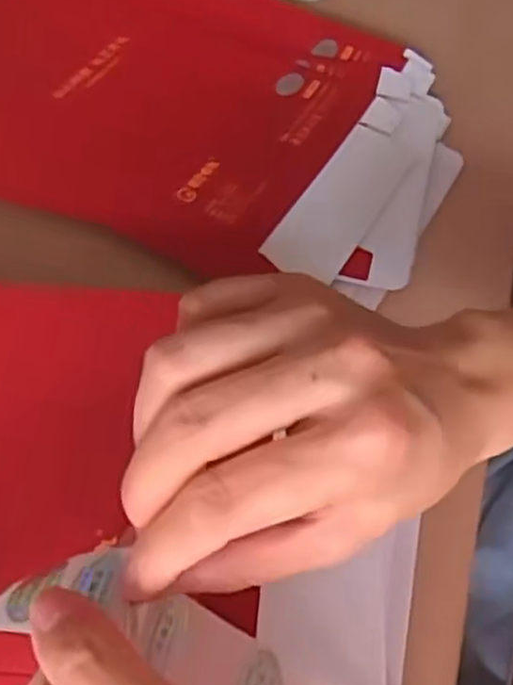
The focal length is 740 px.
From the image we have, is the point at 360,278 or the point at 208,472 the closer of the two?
the point at 208,472

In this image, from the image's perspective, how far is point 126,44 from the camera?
0.501m

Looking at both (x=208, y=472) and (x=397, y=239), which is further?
(x=397, y=239)

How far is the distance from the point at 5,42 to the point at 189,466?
41.2cm

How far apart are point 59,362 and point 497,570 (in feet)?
1.085

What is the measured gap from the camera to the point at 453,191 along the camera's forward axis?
45.3cm

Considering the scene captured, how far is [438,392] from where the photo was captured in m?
0.227

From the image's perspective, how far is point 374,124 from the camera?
465mm

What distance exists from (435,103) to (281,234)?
0.163 metres

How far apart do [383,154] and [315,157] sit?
0.144 feet

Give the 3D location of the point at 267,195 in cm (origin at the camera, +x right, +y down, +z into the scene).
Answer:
(0.7, -8.8, 43.2)

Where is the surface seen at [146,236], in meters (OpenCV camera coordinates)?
(-0.062, -0.060, 0.415)

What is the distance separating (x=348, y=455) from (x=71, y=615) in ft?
0.276

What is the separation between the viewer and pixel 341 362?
0.648 ft

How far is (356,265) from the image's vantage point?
1.345ft

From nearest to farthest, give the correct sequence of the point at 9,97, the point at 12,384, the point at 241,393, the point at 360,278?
1. the point at 241,393
2. the point at 12,384
3. the point at 360,278
4. the point at 9,97

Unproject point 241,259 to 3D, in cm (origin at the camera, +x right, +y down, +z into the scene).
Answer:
(-0.8, -4.7, 40.7)

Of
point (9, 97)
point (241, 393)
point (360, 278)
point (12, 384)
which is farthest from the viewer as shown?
point (9, 97)

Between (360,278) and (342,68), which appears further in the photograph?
(342,68)

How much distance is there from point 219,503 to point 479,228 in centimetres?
31.2

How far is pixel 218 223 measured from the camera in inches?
16.61

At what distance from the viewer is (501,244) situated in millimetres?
439

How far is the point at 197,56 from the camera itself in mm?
495
